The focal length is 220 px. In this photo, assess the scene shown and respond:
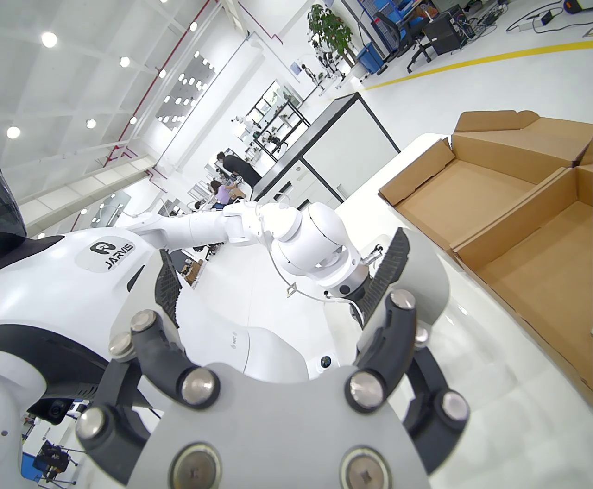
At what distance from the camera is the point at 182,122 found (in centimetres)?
563.7

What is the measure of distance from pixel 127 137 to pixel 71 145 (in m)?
1.444

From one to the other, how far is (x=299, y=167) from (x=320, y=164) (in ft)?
0.337

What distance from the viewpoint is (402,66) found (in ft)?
11.781

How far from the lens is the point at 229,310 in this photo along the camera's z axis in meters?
2.932

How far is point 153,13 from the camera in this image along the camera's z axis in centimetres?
371.1

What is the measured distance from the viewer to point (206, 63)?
5096 millimetres

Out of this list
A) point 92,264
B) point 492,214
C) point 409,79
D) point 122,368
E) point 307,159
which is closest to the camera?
point 122,368

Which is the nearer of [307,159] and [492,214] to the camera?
[492,214]

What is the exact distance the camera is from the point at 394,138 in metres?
2.408

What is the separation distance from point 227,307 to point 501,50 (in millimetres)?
4147

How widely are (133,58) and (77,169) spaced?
2728mm

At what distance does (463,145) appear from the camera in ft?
1.689

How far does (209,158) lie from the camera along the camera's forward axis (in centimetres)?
587.7

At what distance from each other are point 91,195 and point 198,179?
2.350 meters

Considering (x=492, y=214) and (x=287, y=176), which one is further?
(x=287, y=176)

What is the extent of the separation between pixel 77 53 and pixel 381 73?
205.94 inches

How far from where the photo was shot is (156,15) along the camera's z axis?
3787 millimetres

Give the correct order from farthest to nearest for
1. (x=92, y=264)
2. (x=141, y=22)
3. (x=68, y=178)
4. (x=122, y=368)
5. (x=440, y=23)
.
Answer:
(x=68, y=178) > (x=141, y=22) > (x=440, y=23) > (x=92, y=264) > (x=122, y=368)

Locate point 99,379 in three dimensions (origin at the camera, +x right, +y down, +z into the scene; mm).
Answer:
(-265, 206, 314)

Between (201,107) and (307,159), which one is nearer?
(307,159)

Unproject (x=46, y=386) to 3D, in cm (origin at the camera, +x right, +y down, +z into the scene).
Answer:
(-30.7, 19.4, 26.9)

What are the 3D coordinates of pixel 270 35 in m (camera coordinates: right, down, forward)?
(-0.242, -4.415, 4.608)
